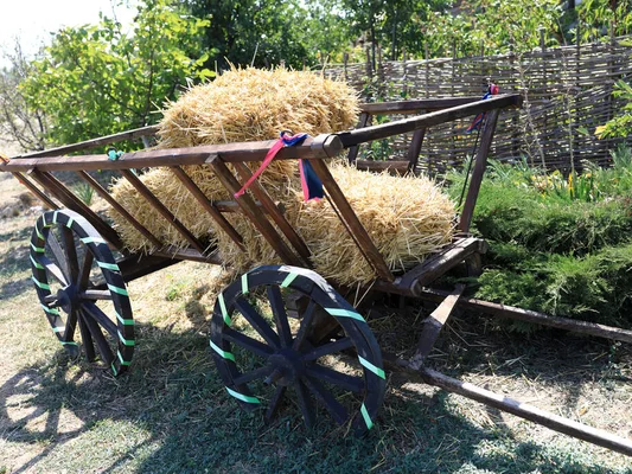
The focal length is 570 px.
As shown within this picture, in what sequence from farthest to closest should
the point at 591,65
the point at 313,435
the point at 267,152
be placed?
the point at 591,65
the point at 313,435
the point at 267,152

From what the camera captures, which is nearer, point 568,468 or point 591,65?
point 568,468

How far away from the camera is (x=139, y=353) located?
12.2 feet

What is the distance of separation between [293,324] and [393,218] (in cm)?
142

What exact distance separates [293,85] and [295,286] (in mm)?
1295

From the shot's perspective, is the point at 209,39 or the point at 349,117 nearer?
the point at 349,117

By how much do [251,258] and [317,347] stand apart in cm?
70

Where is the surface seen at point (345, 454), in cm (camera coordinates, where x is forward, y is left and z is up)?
(246, -13, -94)

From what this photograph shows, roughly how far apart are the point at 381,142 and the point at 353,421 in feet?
14.5

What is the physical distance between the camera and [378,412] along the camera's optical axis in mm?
2619

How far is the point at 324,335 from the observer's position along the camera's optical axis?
261cm

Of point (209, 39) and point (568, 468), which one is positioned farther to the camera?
point (209, 39)

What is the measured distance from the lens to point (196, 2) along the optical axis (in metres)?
7.78

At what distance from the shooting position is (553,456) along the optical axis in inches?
88.6

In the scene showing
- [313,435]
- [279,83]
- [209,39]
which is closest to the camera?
[313,435]

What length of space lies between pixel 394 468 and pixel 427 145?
14.8 ft

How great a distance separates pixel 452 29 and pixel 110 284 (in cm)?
600

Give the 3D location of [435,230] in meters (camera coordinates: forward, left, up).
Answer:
(2.77, -0.59, 0.03)

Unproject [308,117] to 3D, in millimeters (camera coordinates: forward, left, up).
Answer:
(3086, 39, 648)

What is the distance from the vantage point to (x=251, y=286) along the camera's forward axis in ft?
8.23

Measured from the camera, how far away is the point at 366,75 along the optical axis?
6.72 meters

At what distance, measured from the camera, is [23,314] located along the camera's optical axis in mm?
4787

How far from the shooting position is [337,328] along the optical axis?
274cm
